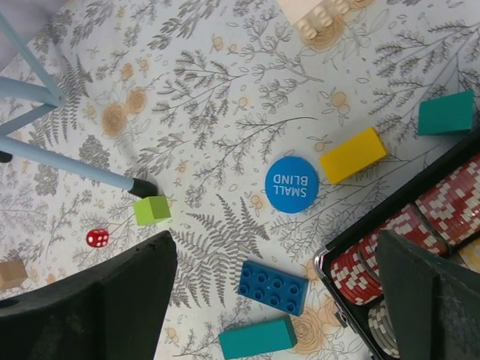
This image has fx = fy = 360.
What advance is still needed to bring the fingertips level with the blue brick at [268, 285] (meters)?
0.062 m.
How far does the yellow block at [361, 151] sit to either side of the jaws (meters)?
Right by 0.066 m.
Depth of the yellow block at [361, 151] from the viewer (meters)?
0.282 m.
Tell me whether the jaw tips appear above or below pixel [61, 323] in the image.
Above.
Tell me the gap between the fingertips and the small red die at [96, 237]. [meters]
0.339 m.
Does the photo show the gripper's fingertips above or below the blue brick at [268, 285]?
Above.
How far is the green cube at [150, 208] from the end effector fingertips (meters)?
0.249 m.
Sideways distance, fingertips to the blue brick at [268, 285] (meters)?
Left by 0.008 m.
